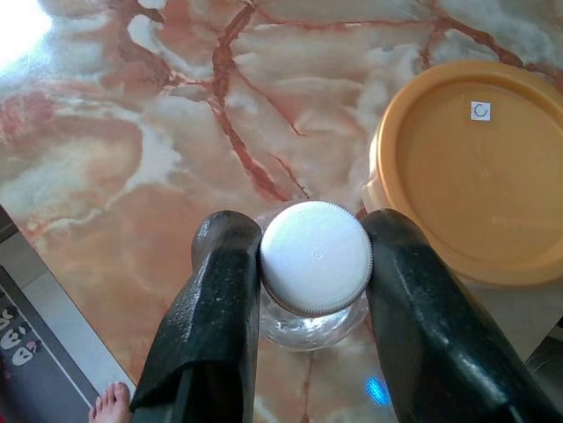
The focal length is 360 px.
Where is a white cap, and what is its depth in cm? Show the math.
Position in the image: (315, 247)
Endpoints: (316, 201), (316, 315)
Apparent span = 315 - 201 = 114 px
Physical span ≈ 2.7 cm
Distance = focal length × physical span / apparent span = 360 × 2.7 / 114 = 8.5 cm
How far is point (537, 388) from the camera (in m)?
0.055
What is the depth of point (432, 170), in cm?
19.0
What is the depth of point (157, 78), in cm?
25.6
